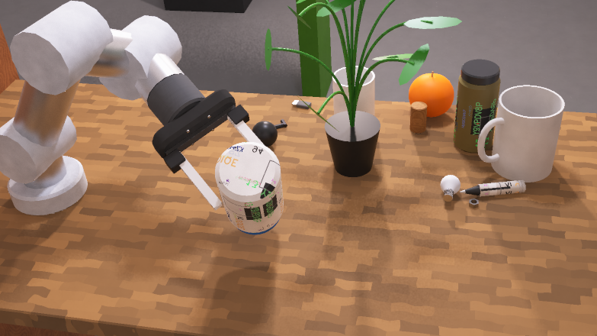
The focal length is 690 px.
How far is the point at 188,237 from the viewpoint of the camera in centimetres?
97.2

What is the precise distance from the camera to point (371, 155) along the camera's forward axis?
3.417 ft

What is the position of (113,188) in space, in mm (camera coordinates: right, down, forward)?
(-285, 31, 1075)

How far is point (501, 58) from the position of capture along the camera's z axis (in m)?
2.79

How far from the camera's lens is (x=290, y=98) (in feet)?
4.12

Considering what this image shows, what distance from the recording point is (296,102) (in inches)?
48.43

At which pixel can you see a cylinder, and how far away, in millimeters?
(418, 117), 1121 millimeters

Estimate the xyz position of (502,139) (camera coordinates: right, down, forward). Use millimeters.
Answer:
(297, -42, 1004)

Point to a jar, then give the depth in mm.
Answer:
(250, 187), 819 mm

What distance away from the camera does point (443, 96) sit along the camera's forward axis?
113.3cm

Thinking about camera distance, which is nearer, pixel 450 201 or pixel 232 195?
pixel 232 195

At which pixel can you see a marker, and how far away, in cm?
(496, 189), 99.2 cm

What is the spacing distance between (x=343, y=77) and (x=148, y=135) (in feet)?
1.14

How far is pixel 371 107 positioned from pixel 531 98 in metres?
0.26

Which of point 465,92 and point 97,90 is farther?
point 97,90

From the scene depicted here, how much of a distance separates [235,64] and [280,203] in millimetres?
2069

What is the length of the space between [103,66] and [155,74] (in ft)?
0.22

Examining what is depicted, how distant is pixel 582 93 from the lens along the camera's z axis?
254.6cm

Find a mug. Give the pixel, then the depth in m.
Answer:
(524,135), 0.975 m

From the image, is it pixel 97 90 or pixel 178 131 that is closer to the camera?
pixel 178 131

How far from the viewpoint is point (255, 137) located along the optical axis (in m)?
0.92
